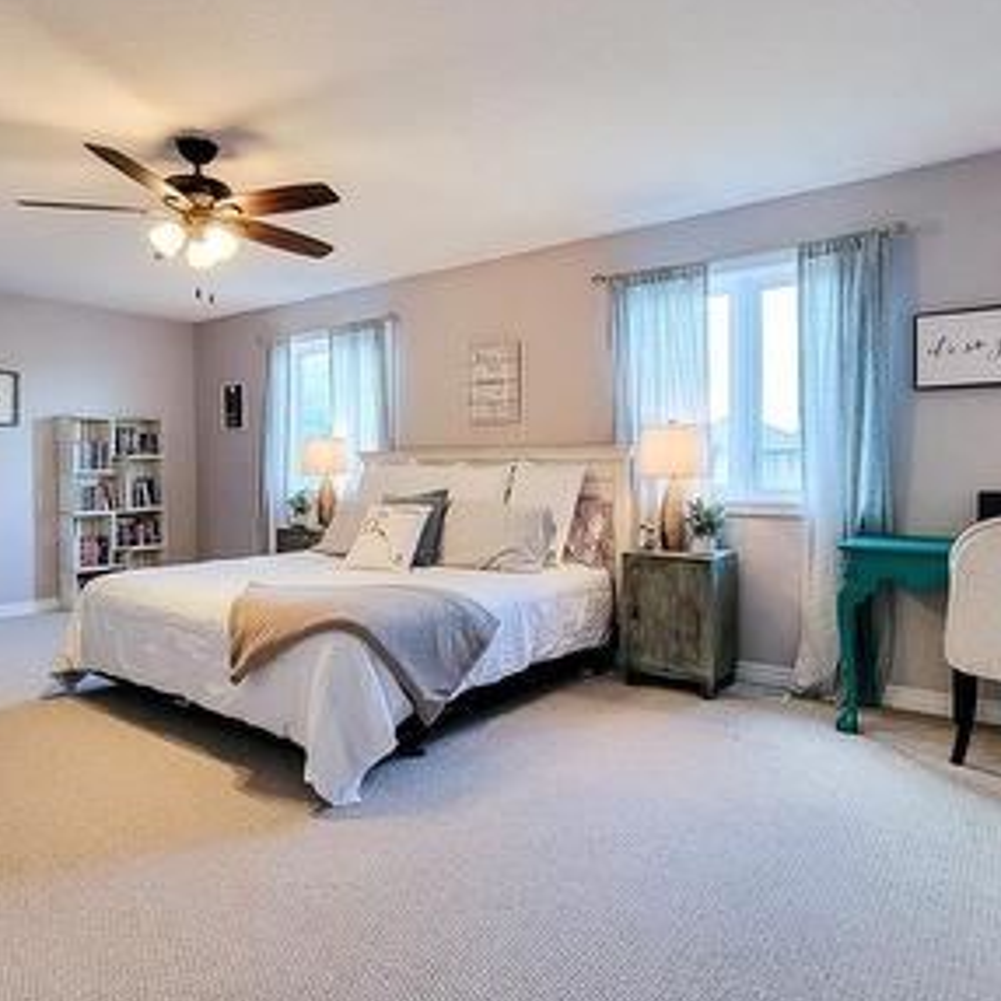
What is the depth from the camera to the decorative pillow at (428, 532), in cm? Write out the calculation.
Edges: (421, 492), (421, 566)
Physical size parallel to the image plane ≈ 40.4 cm
Size in pixels = 566 − 492 = 74 px
Focal length ≈ 810 px
Distance = focal length × physical size / size in pixels = 810 × 40.4 / 74 = 442.2 cm
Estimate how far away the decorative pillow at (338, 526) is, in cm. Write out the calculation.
Edges: (360, 502), (326, 555)
Physical size parallel to the image plane ≈ 37.8 cm
Size in pixels = √((360 − 326)² + (555 − 502)²) = 63 px
Distance = focal length × physical size / size in pixels = 810 × 37.8 / 63 = 486.0 cm
